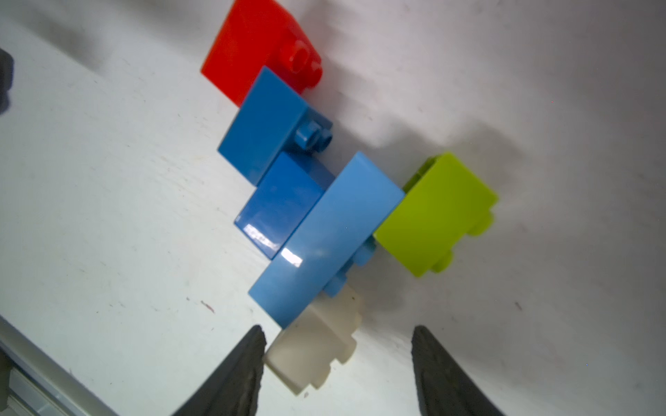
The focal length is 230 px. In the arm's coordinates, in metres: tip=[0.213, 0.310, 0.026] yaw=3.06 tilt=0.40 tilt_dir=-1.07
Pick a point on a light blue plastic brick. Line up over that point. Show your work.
Light blue plastic brick: pixel (361, 197)
Where the gripper would land: (333, 340)
Gap right in the image ≈ 0.011 m
Gap up in the image ≈ 0.056 m
Image right, in the arm's axes = (cos(yaw), sin(yaw)) = (cos(3.06), sin(3.06)) = (-0.997, 0.082)
Image up, in the arm's axes = (-sin(yaw), cos(yaw)) = (-0.082, -0.997)
Move = gap right × image right + gap up × image up = 0.011 × (-0.997, 0.082) + 0.056 × (-0.082, -0.997) = (-0.016, -0.055) m
New position = tip + move = (0.213, 0.310) + (-0.016, -0.055) = (0.197, 0.255) m
Distance to move = √((-0.016)² + (-0.055)²) = 0.057 m
Lined up before moving (within 0.02 m)? 0.057 ≥ 0.02, so no
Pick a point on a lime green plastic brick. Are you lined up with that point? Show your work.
Lime green plastic brick: pixel (445, 207)
Where the gripper would land: (333, 340)
Gap right in the image ≈ 0.037 m
Gap up in the image ≈ 0.054 m
Image right, in the arm's axes = (cos(yaw), sin(yaw)) = (cos(3.06), sin(3.06)) = (-0.997, 0.082)
Image up, in the arm's axes = (-sin(yaw), cos(yaw)) = (-0.082, -0.997)
Move = gap right × image right + gap up × image up = 0.037 × (-0.997, 0.082) + 0.054 × (-0.082, -0.997) = (-0.041, -0.051) m
New position = tip + move = (0.213, 0.310) + (-0.041, -0.051) = (0.172, 0.259) m
Distance to move = √((-0.041)² + (-0.051)²) = 0.065 m
Lined up (within 0.02 m)? 0.065 ≥ 0.02, so no
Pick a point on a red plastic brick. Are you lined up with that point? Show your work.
Red plastic brick: pixel (262, 38)
Where the gripper would land: (333, 340)
Gap right in the image ≈ -0.024 m
Gap up in the image ≈ 0.105 m
Image right, in the arm's axes = (cos(yaw), sin(yaw)) = (cos(3.06), sin(3.06)) = (-0.997, 0.082)
Image up, in the arm's axes = (-sin(yaw), cos(yaw)) = (-0.082, -0.997)
Move = gap right × image right + gap up × image up = -0.024 × (-0.997, 0.082) + 0.105 × (-0.082, -0.997) = (0.015, -0.107) m
New position = tip + move = (0.213, 0.310) + (0.015, -0.107) = (0.228, 0.203) m
Distance to move = √(0.015² + (-0.107)²) = 0.108 m
Lined up (within 0.02 m)? 0.108 ≥ 0.02, so no
